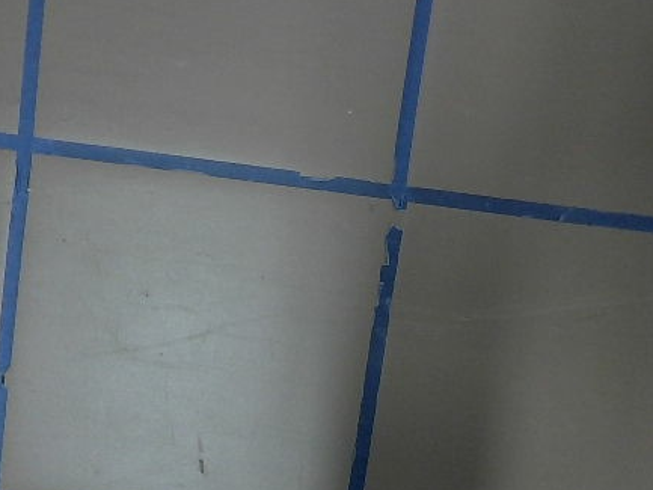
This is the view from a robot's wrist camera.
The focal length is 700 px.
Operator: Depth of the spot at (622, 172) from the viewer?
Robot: approximately 17.6 in
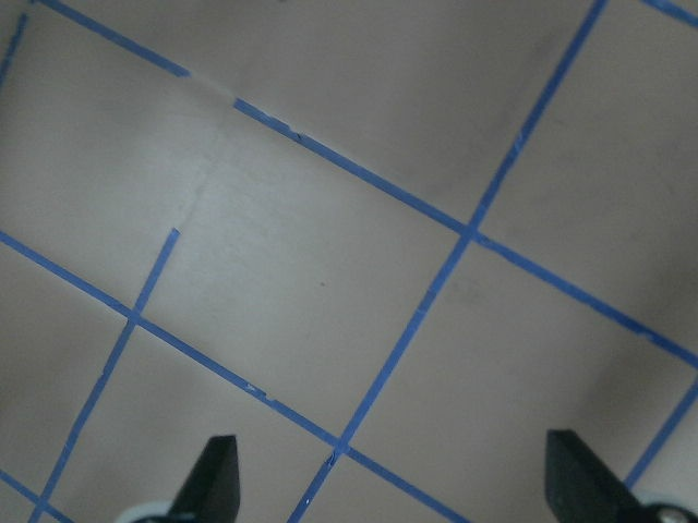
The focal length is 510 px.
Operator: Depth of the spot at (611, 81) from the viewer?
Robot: approximately 16.9 in
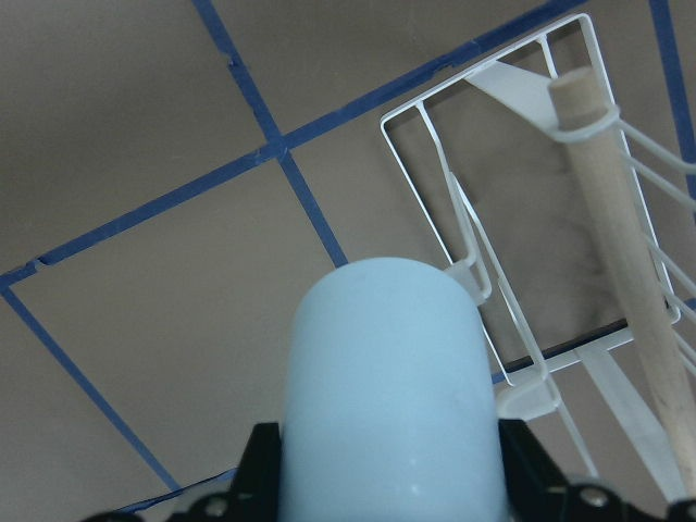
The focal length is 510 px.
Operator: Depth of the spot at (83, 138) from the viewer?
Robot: approximately 13.0 in
